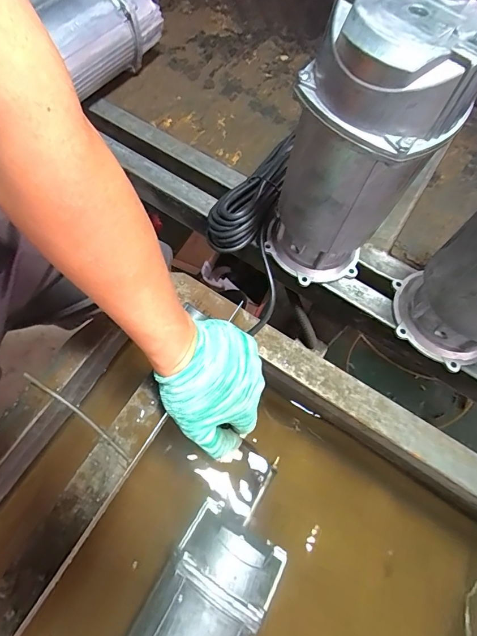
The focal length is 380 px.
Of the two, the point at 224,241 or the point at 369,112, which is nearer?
the point at 369,112

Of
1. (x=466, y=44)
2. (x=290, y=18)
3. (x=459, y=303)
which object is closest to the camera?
(x=466, y=44)

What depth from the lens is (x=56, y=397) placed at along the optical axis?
0.419m

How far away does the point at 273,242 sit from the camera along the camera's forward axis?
1.662 feet

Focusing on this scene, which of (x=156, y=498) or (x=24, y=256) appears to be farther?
(x=156, y=498)

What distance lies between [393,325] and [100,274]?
0.373 m

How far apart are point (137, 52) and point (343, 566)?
2.786 ft

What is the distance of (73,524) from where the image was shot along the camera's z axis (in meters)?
0.384

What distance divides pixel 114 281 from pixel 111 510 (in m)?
0.436

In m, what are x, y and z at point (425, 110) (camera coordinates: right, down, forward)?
(0.133, -0.149, 0.261)

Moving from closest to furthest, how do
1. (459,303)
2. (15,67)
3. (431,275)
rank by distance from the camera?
(15,67)
(459,303)
(431,275)

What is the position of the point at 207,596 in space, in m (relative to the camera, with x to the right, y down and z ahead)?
(-0.036, 0.305, 0.452)

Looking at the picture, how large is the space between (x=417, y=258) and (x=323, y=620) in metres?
0.490

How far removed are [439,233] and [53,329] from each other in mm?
1204

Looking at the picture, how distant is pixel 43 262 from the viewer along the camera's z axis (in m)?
0.493

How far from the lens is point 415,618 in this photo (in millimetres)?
527

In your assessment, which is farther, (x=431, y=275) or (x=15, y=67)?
(x=431, y=275)

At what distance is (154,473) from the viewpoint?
57.3 cm

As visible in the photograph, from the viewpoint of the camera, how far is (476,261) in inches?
13.58

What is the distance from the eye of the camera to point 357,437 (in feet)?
1.648

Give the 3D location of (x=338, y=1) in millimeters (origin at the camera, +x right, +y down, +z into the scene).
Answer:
(73, -233, 258)

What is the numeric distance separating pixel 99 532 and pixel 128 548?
47 mm

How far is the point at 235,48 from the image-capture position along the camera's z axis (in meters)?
0.690
